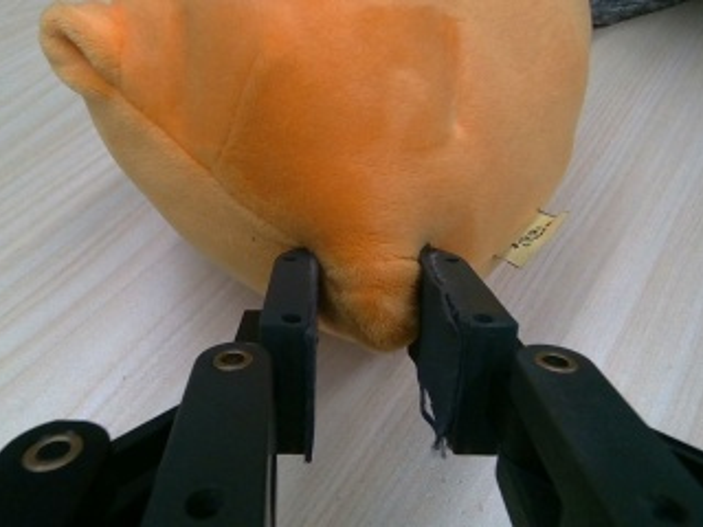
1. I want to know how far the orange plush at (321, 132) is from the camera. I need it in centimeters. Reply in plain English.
The orange plush at (321, 132) sits about 10.2 centimetres away.
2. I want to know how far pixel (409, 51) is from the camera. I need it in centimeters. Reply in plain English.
Pixel (409, 51) sits about 9.9 centimetres away.
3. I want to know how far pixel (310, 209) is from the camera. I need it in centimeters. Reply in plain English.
Pixel (310, 209) sits about 9.3 centimetres away.
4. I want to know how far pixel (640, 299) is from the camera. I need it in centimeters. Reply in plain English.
Pixel (640, 299) sits about 17.2 centimetres away.
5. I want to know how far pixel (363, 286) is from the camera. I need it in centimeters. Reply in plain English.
Pixel (363, 286) sits about 9.3 centimetres away.
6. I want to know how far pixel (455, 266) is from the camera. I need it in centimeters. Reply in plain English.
Pixel (455, 266) sits about 9.1 centimetres away.
